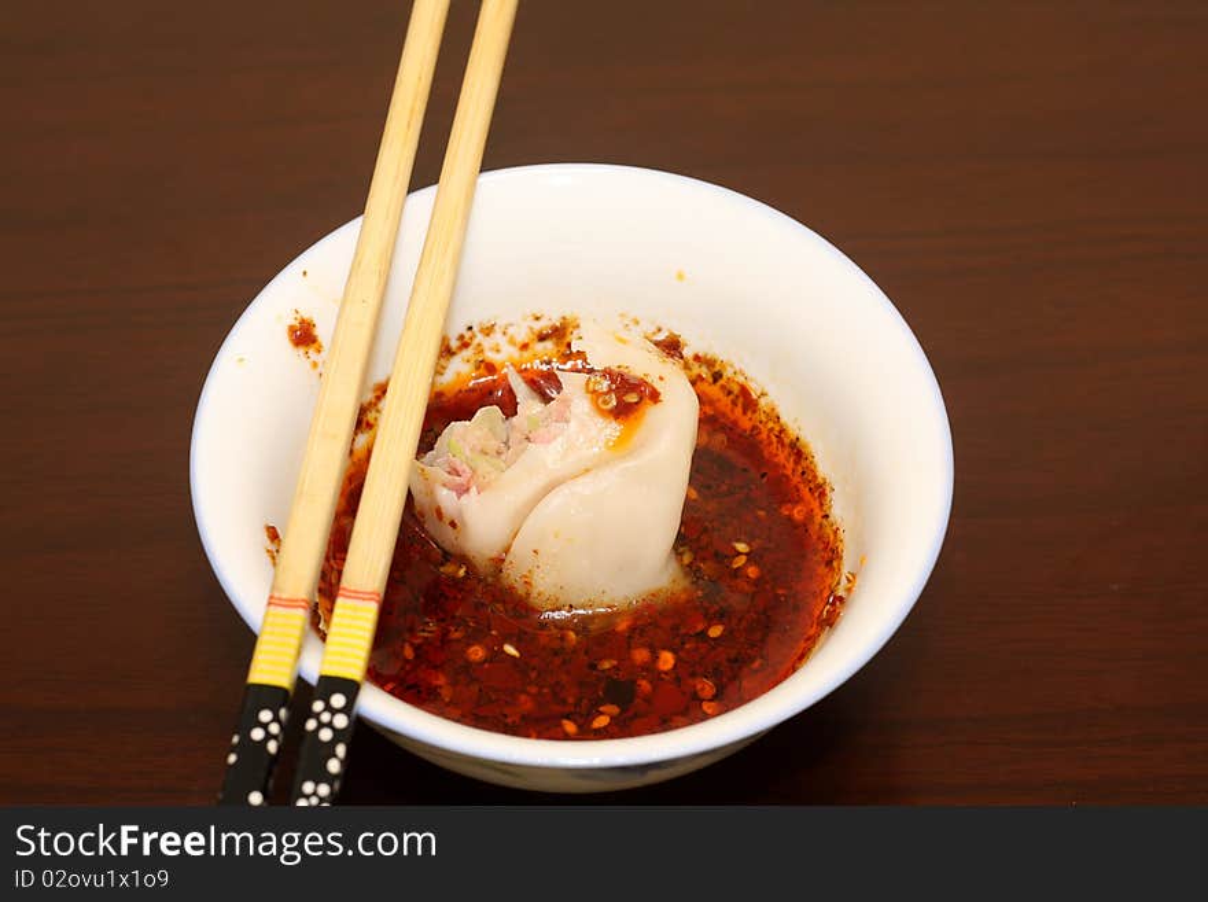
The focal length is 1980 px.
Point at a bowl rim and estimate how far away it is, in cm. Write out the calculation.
Location: (634, 744)
Edges: (256, 629), (947, 448)
Size in the image = sqrt((947 - 256)**2 + (629 - 448)**2) = 714 px
Actual size ~ 9.5 cm
Distance from the camera = focal length * actual size / size in the image = 1980 * 9.5 / 714 = 26.3 cm
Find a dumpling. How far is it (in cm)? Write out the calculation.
Location: (570, 479)
Edges: (457, 553), (693, 394)
Size in the image = sqrt((693 - 457)**2 + (553 - 394)**2) = 285 px
Actual size ~ 4.6 cm
Distance from the camera = focal length * actual size / size in the image = 1980 * 4.6 / 285 = 32.0 cm
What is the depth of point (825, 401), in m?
0.32
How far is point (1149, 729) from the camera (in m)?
0.32
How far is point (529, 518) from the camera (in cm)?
31.3
